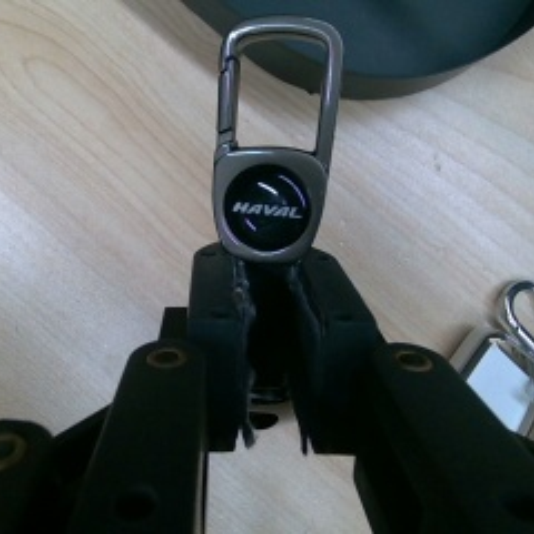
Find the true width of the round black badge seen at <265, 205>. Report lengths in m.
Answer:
0.014 m
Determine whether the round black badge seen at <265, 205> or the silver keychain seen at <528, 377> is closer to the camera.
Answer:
The round black badge
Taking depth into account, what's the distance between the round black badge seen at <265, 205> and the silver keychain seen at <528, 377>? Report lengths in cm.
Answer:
16.7 cm
